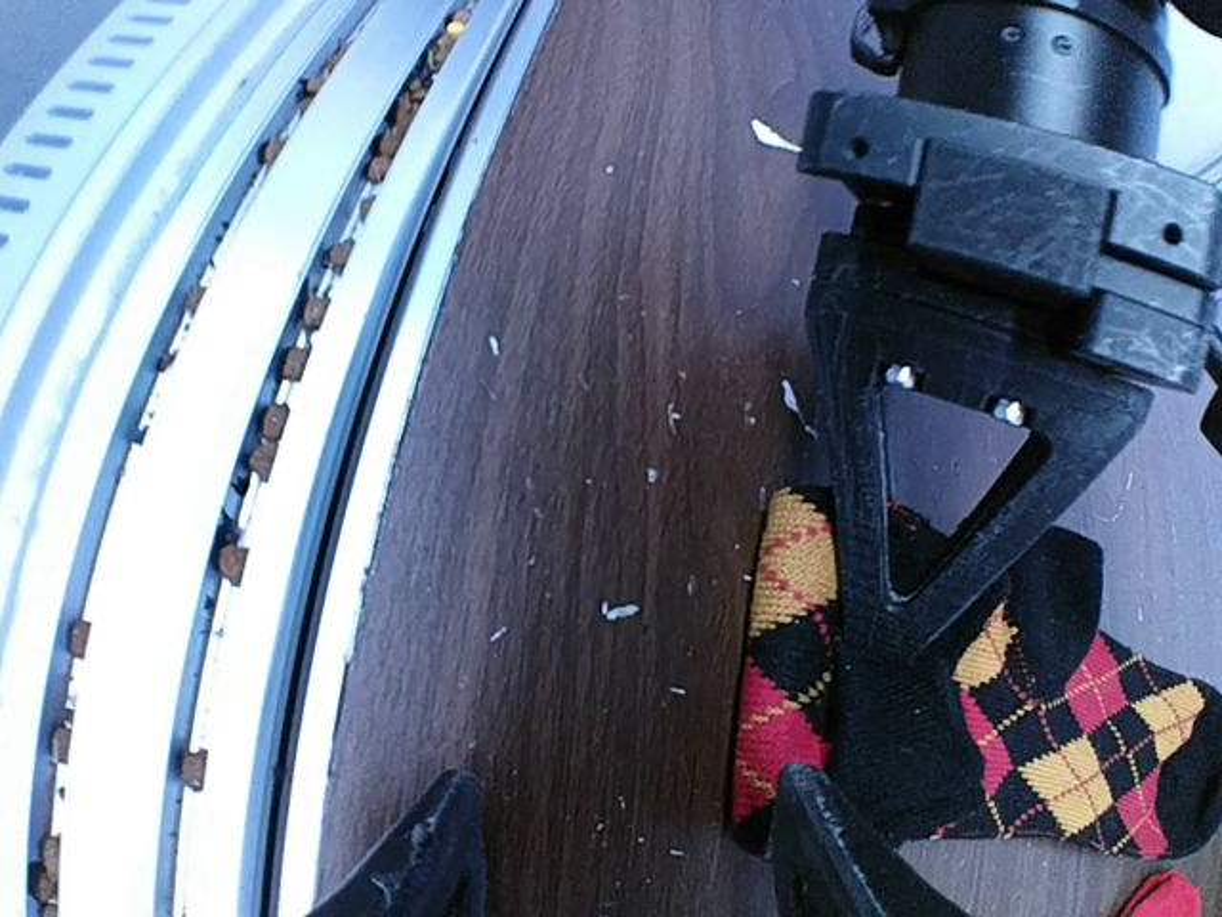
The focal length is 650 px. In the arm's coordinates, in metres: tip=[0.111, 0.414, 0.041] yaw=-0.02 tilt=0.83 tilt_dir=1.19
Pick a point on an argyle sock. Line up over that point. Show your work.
Argyle sock: at (1033, 730)
Going straight down, the gripper lands at: (572, 776)
Gap right in the picture ≈ 0.134 m
Gap up in the picture ≈ -0.005 m, after correcting for the viewing angle (in raw pixels, the point is above the landing spot)
Picture right, in the arm's axes = (cos(yaw), sin(yaw)) = (cos(-0.02), sin(-0.02)) = (1.000, -0.020)
Picture up, in the arm's axes = (-sin(yaw), cos(yaw)) = (0.020, 1.000)
Move = gap right × picture right + gap up × picture up = 0.134 × (1.000, -0.020) + (-0.005) × (0.020, 1.000) = (0.134, -0.008) m
New position = tip + move = (0.111, 0.414) + (0.134, -0.008) = (0.245, 0.406) m
Distance to move = √(0.134² + (-0.008)²) = 0.134 m
Lined up before moving (within 0.02 m)? 0.134 ≥ 0.02, so no
